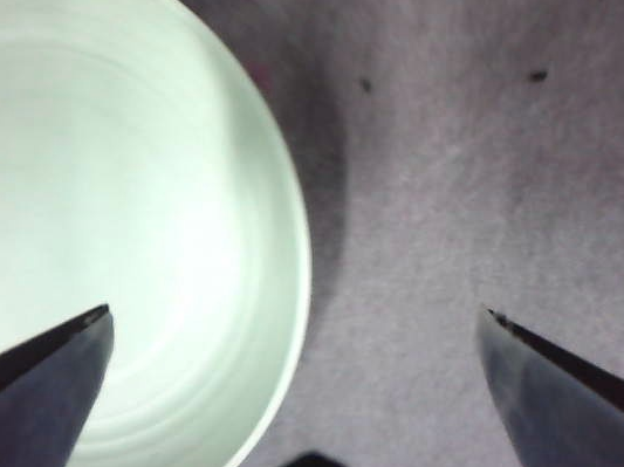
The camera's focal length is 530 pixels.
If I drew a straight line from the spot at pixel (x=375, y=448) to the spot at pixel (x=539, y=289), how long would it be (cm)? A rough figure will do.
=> 8 centimetres
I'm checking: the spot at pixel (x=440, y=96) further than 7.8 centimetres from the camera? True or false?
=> true
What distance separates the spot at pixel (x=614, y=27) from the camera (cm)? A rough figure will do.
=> 16 centimetres
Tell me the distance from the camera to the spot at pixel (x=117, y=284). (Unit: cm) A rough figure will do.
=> 20 centimetres
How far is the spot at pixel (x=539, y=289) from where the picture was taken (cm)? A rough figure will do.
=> 18 centimetres
